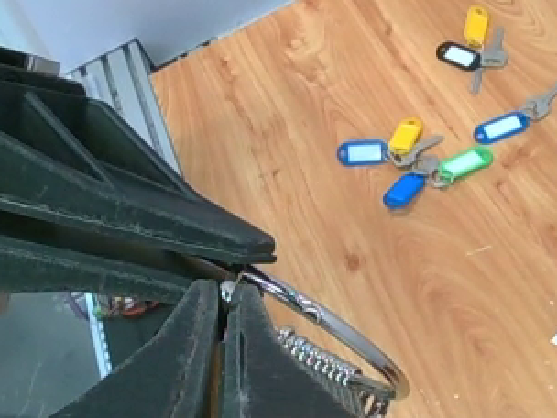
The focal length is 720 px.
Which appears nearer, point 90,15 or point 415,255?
point 415,255

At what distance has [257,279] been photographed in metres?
0.169

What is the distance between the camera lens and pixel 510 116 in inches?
25.39

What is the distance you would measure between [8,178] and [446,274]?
0.482m

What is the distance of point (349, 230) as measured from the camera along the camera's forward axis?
63.8 centimetres

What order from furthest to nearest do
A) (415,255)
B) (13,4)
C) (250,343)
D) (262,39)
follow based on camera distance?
(262,39) > (415,255) > (13,4) > (250,343)

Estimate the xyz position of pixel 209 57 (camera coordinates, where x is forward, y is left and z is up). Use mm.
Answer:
(818, 79, 174)

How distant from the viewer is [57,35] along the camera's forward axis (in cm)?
83.3

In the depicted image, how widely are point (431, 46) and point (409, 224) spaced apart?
8.13 inches

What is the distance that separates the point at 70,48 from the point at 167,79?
0.438ft

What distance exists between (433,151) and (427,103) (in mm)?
57

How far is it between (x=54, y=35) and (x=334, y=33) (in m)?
0.330

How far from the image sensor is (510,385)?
0.526 meters

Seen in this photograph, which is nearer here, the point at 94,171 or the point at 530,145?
the point at 94,171

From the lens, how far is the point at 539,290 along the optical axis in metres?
0.557

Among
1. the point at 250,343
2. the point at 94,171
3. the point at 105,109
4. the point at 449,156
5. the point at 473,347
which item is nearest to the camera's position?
the point at 250,343

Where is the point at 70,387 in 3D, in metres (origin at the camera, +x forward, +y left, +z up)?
(0.638, 0.188, -0.161)

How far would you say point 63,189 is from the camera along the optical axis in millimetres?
155

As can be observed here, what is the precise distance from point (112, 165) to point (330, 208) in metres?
0.471

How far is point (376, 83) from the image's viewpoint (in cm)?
71.9

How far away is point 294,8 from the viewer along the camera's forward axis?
0.818 metres

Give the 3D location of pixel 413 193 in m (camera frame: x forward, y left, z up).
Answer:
(0.628, -0.117, 0.014)

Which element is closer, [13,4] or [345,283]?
[13,4]
